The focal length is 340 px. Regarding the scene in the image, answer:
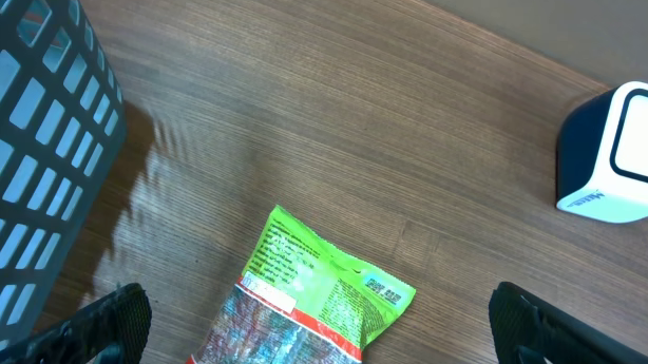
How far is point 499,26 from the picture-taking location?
438mm

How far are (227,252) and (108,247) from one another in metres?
0.102

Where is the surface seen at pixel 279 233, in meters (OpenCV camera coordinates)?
(-0.038, 0.044, 0.290)

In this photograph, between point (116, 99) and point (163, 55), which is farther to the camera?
point (163, 55)

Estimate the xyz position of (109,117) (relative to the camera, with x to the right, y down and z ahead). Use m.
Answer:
(-0.172, -0.052, 0.271)

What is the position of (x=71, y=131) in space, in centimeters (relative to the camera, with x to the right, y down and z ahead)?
(-16.7, -3.3, 22.2)

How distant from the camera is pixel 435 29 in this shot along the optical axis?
0.428 meters

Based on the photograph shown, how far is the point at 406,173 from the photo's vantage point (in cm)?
36.1

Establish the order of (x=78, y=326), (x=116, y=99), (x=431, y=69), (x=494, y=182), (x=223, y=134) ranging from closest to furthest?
(x=78, y=326) < (x=116, y=99) < (x=223, y=134) < (x=494, y=182) < (x=431, y=69)

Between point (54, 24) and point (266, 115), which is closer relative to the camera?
point (54, 24)

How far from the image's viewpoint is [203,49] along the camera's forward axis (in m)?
0.369

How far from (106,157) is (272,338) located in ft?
0.673

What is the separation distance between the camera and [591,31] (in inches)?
15.74

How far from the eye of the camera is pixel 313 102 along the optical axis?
0.370 m

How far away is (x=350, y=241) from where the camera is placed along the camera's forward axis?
0.330m

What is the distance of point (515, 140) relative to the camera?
15.57 inches

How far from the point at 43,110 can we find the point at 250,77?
8.15 inches

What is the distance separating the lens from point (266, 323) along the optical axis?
269 mm

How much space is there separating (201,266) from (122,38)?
0.257 m

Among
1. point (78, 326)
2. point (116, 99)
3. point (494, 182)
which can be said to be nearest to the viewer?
point (78, 326)

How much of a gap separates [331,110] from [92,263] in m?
0.266

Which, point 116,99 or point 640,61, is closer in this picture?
point 116,99

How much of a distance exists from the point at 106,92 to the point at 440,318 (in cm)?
34.3
